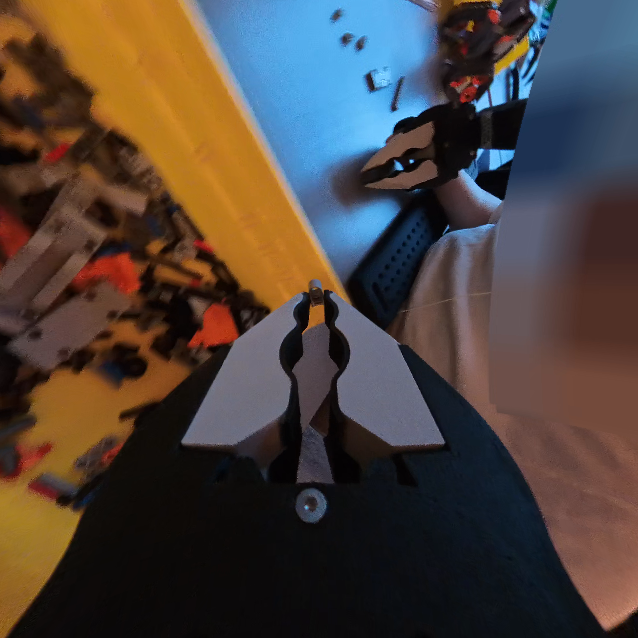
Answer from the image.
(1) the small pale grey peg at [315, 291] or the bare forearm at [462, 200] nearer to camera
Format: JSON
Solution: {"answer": "small pale grey peg"}
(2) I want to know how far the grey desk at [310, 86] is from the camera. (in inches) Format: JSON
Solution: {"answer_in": 12}
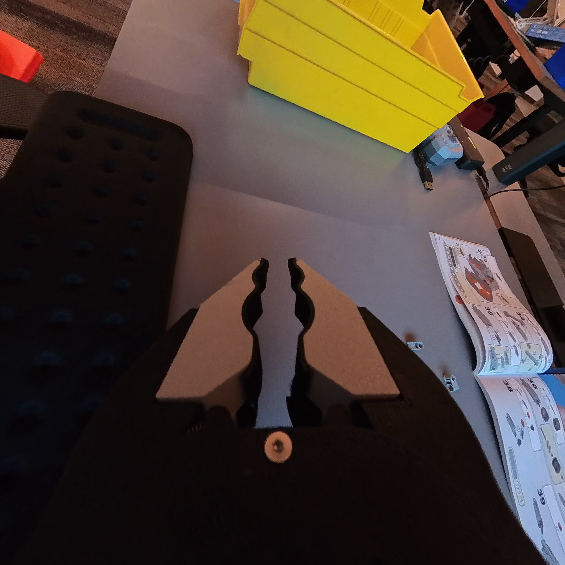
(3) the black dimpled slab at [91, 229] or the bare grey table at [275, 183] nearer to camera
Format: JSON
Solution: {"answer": "black dimpled slab"}
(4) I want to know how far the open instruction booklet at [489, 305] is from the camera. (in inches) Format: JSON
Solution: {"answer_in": 12}
